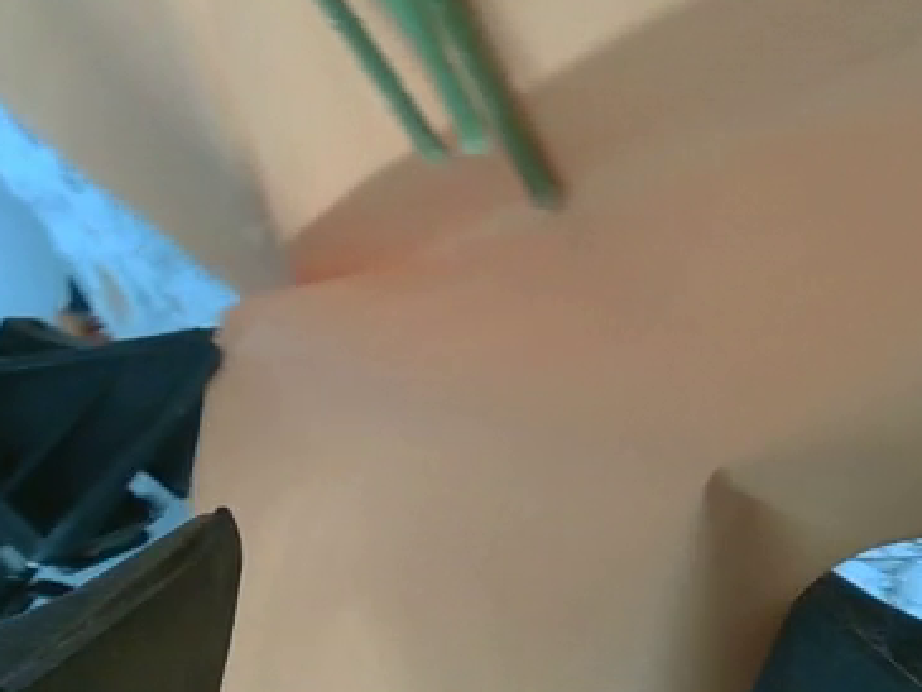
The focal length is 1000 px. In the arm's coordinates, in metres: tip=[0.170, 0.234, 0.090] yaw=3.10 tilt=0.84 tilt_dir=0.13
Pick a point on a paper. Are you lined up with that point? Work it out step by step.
Paper: pixel (905, 99)
Spot straight below the gripper: (714, 345)
Error right in the picture ~ 0.006 m
Error up in the picture ~ 0.044 m
Picture right, in the arm's axes = (cos(yaw), sin(yaw)) = (cos(3.10), sin(3.10)) = (-0.999, 0.042)
Picture up, in the arm's axes = (-sin(yaw), cos(yaw)) = (-0.042, -0.999)
Move = error right * picture right + error up * picture up = 0.006 * (-0.999, 0.042) + 0.044 * (-0.042, -0.999) = (-0.008, -0.044) m
New position = tip + move = (0.170, 0.234) + (-0.008, -0.044) = (0.162, 0.190) m
Distance to move = sqrt((-0.008)**2 + (-0.044)**2) = 0.045 m
Lined up (within 0.02 m)? 0.045 >= 0.02, so no
